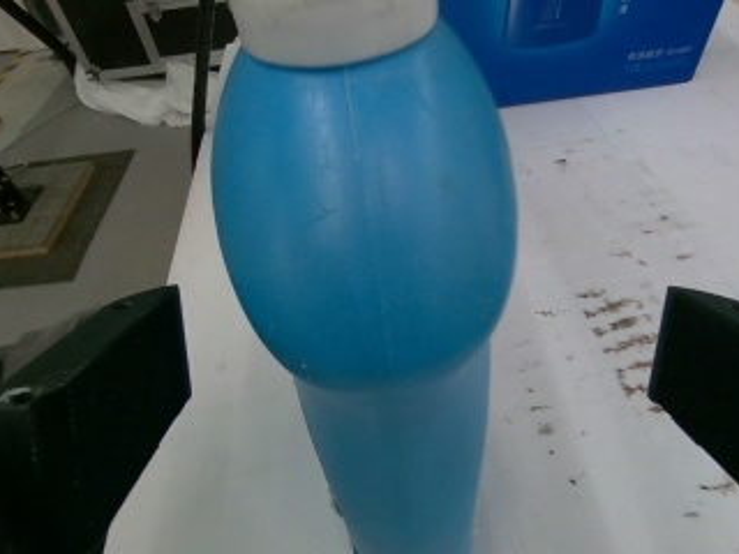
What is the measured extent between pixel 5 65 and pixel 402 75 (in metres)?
3.058

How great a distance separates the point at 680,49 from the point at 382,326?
1.336 feet

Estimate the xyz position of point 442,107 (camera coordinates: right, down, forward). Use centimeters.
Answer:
(1.1, -2.6, 7.6)

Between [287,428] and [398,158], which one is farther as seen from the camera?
[287,428]

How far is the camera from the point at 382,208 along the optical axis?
0.242 feet

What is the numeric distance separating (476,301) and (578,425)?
15.8cm

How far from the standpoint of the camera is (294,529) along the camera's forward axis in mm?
195

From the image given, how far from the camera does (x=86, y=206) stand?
151.0 cm

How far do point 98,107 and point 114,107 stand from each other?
0.104 meters

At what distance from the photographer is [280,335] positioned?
0.274 feet

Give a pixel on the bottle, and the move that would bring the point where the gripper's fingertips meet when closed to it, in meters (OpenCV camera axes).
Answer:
(372, 266), offset (-0.009, -0.008, -0.037)

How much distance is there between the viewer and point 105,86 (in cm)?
187.4

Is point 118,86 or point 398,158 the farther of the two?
point 118,86

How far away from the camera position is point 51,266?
4.393 ft

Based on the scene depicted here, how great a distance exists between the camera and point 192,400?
241mm

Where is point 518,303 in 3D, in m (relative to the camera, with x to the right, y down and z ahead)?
(0.077, 0.014, 0.258)

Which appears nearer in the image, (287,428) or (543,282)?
(287,428)

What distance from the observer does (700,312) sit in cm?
8.4
